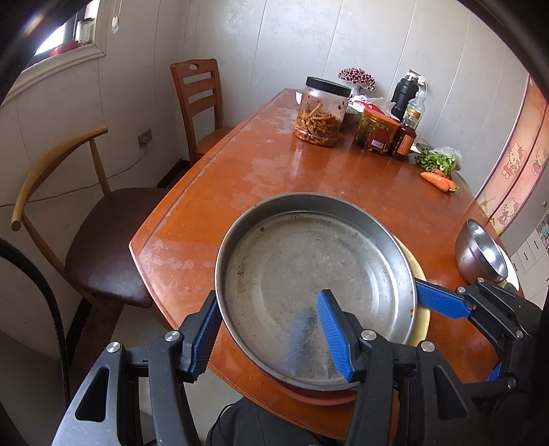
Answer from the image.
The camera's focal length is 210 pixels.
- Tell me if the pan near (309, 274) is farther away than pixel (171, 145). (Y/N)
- N.
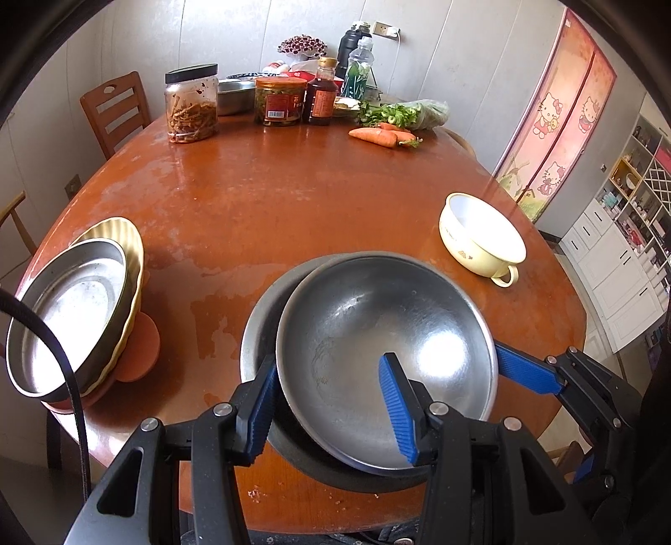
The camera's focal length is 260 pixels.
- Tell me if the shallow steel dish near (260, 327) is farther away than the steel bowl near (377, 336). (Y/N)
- N.
